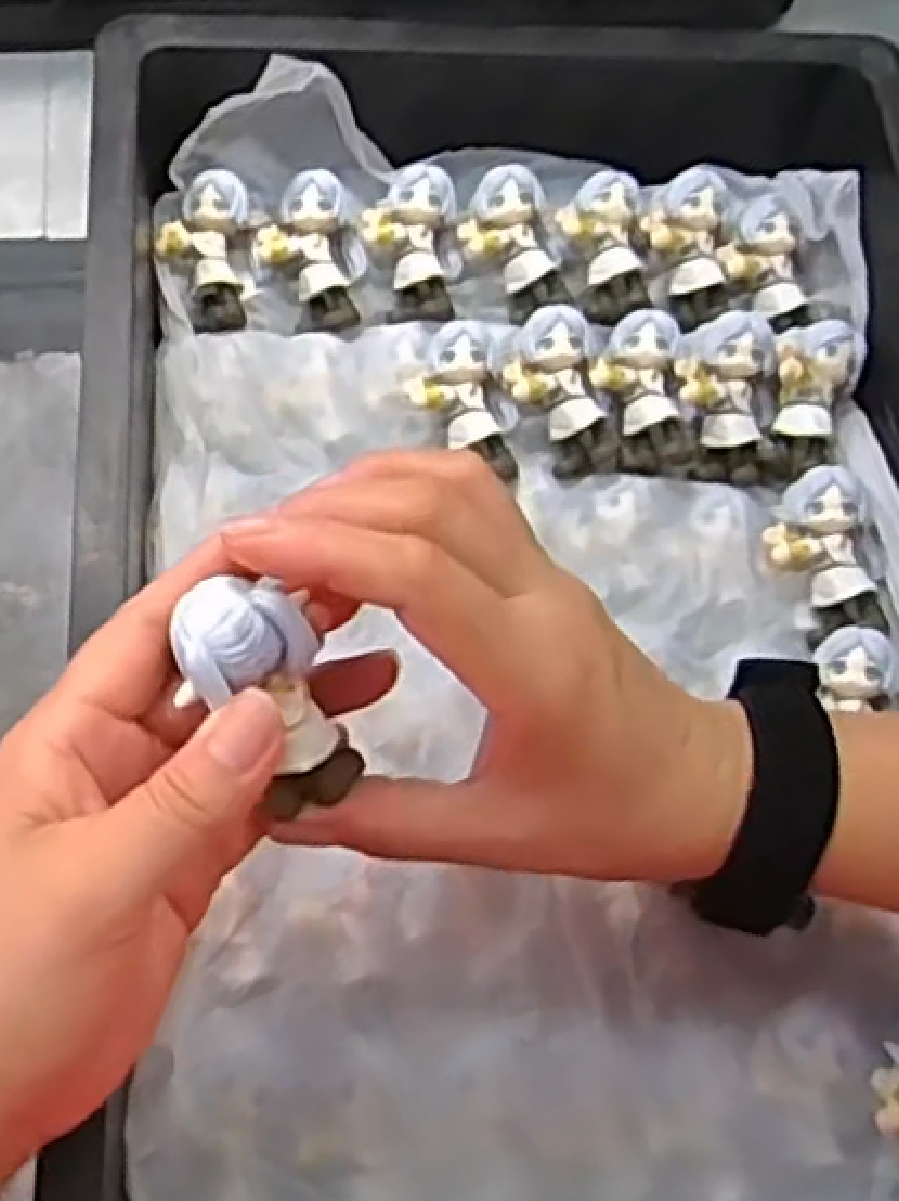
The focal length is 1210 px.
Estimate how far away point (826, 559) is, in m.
0.436
